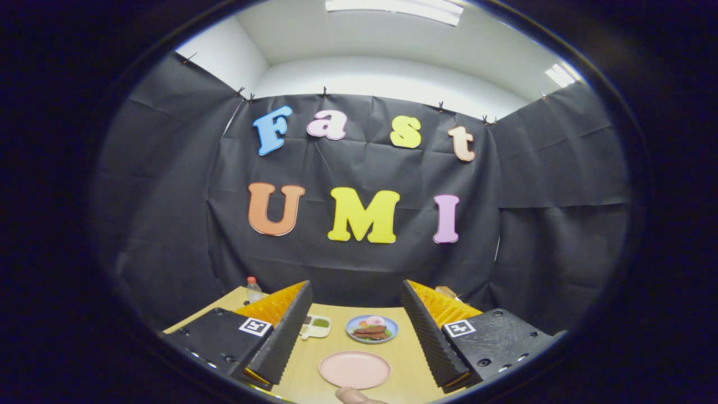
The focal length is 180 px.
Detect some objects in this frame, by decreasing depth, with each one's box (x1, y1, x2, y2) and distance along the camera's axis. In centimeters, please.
orange letter: [448, 126, 475, 162]; 96.0 cm
yellow letter: [390, 116, 421, 148]; 95.1 cm
pink letter: [433, 195, 459, 244]; 94.6 cm
yellow letter: [328, 187, 400, 244]; 92.0 cm
pink letter: [307, 110, 347, 140]; 90.7 cm
blue letter: [253, 105, 292, 156]; 86.7 cm
orange letter: [248, 182, 305, 236]; 84.6 cm
white divided sauce dish: [300, 314, 332, 340]; 50.3 cm
plastic bottle: [247, 277, 263, 304]; 49.8 cm

